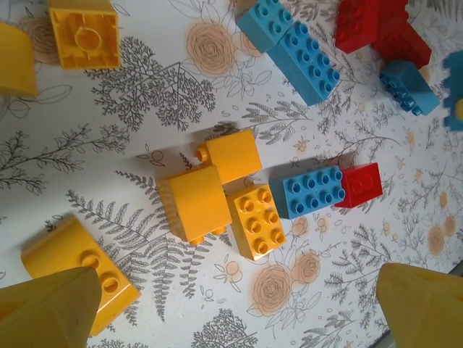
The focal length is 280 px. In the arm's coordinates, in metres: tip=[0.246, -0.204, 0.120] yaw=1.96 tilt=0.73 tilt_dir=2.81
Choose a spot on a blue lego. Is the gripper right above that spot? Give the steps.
Blue lego: pixel (299, 195)
Going straight down, the gripper lands at: (157, 238)
Offset right in the image ≈ 0.107 m
Offset up in the image ≈ 0.026 m
Image right, in the arm's axes = (cos(yaw), sin(yaw)) = (cos(1.96), sin(1.96)) = (-0.379, 0.925)
Image up, in the arm's axes = (-sin(yaw), cos(yaw)) = (-0.925, -0.379)
Move = offset right × image right + offset up × image up = 0.107 × (-0.379, 0.925) + 0.026 × (-0.925, -0.379) = (-0.065, 0.089) m
New position = tip + move = (0.246, -0.204) + (-0.065, 0.089) = (0.181, -0.115) m
Length of the move = √((-0.065)² + 0.089²) = 0.110 m
Lined up (within 0.02 m)? 0.110 ≥ 0.02, so no
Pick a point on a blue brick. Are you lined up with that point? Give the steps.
Blue brick: pixel (306, 67)
Going straight down, the gripper lands at: (157, 238)
Offset right in the image ≈ 0.116 m
Offset up in the image ≈ 0.132 m
Image right, in the arm's axes = (cos(yaw), sin(yaw)) = (cos(1.96), sin(1.96)) = (-0.379, 0.925)
Image up, in the arm's axes = (-sin(yaw), cos(yaw)) = (-0.925, -0.379)
Move = offset right × image right + offset up × image up = 0.116 × (-0.379, 0.925) + 0.132 × (-0.925, -0.379) = (-0.166, 0.057) m
New position = tip + move = (0.246, -0.204) + (-0.166, 0.057) = (0.080, -0.147) m
Length of the move = √((-0.166)² + 0.057²) = 0.176 m
Lined up (within 0.02 m)? 0.176 ≥ 0.02, so no
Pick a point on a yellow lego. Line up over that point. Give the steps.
Yellow lego: pixel (234, 152)
Going straight down, the gripper lands at: (157, 238)
Offset right in the image ≈ 0.050 m
Offset up in the image ≈ 0.058 m
Image right, in the arm's axes = (cos(yaw), sin(yaw)) = (cos(1.96), sin(1.96)) = (-0.379, 0.925)
Image up, in the arm's axes = (-sin(yaw), cos(yaw)) = (-0.925, -0.379)
Move = offset right × image right + offset up × image up = 0.050 × (-0.379, 0.925) + 0.058 × (-0.925, -0.379) = (-0.073, 0.024) m
New position = tip + move = (0.246, -0.204) + (-0.073, 0.024) = (0.173, -0.180) m
Length of the move = √((-0.073)² + 0.024²) = 0.077 m
Lined up already (within 0.02 m)? 0.077 ≥ 0.02, so no
